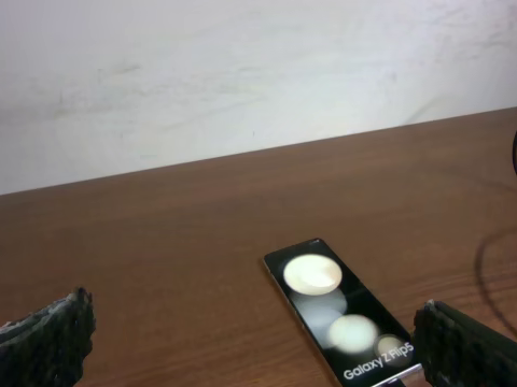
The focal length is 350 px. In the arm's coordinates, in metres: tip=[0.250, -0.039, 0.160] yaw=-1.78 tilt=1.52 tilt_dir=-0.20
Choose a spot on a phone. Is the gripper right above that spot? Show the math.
Phone: at (362, 339)
Going straight down, the gripper lands: below the picture
Error right in the picture ~ 0.063 m
Error up in the picture ~ 0.120 m
Picture right, in the arm's axes = (cos(yaw), sin(yaw)) = (cos(-1.78), sin(-1.78)) = (-0.208, -0.978)
Picture up, in the arm's axes = (-sin(yaw), cos(yaw)) = (0.978, -0.208)
Move = error right * picture right + error up * picture up = 0.063 * (-0.208, -0.978) + 0.120 * (0.978, -0.208) = (0.104, -0.087) m
Target = tip + move = (0.250, -0.039) + (0.104, -0.087) = (0.354, -0.126) m
Length of the move = sqrt(0.104**2 + (-0.087)**2) = 0.136 m
Lined up (within 0.02 m)? 0.136 >= 0.02, so no
